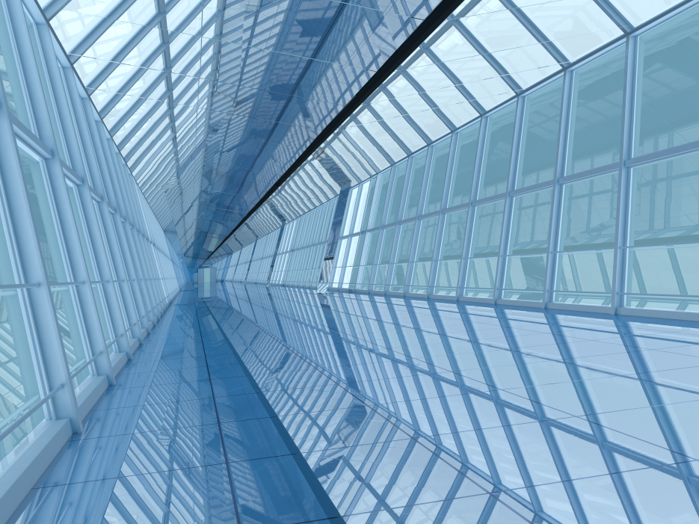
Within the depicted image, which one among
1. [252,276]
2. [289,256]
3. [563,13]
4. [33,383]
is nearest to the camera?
[563,13]

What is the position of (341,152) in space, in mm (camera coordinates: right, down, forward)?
(-207, -2740, 16444)

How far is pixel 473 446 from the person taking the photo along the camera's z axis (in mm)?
3712

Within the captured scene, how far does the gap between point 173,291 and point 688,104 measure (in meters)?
39.5

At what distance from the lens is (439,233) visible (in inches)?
711

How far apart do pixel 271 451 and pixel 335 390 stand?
5.55ft

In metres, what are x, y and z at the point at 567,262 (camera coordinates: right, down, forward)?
(12.57, -0.10, 38.57)

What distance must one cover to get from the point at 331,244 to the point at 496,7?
20.6m

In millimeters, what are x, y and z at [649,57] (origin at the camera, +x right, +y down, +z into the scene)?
(22380, -14632, 45217)

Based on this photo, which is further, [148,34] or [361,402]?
[148,34]

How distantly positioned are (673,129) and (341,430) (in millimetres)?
47623

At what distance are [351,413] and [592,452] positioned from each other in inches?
65.4

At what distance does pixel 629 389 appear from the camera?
4827 millimetres

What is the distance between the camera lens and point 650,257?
138 feet

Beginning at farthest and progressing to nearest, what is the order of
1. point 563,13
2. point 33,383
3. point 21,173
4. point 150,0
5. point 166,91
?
point 33,383, point 166,91, point 563,13, point 150,0, point 21,173

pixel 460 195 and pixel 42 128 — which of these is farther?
pixel 460 195

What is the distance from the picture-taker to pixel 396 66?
864 cm

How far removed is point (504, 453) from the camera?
3.56 metres

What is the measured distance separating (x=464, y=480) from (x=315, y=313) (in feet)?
38.3

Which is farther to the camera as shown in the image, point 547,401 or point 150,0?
point 150,0

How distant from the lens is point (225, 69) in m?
9.46

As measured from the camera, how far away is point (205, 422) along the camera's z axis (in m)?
4.70

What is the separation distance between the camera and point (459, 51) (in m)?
8.58
